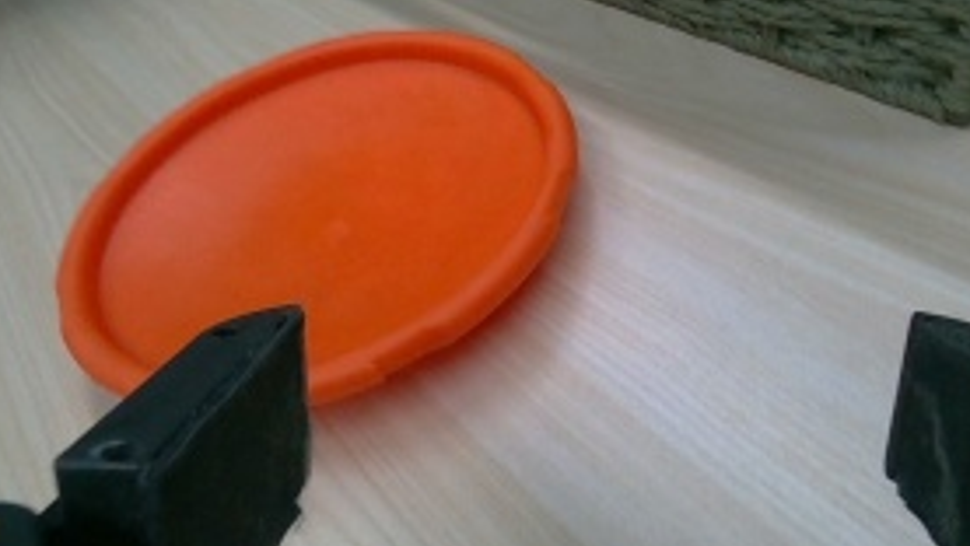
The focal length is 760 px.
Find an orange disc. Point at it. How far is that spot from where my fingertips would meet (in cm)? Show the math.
Where the fingertips would meet: at (584, 334), depth ~ 11.2 cm
Orange disc: at (348, 190), depth ~ 23.6 cm
Forward = object depth - fingertip depth = 23.6 - 11.2 = 12.4 cm
Right of the fingertips ~ -6.3 cm
Down from the fingertips ~ -3.7 cm
Total distance = sqrt(forward**2 + right**2 + down**2) = sqrt(12.4**2 + (-6.3)**2 + (-3.7)**2) = 14.4 cm
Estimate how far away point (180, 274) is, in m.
0.23
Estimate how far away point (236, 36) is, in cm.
33.6
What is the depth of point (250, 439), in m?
0.08
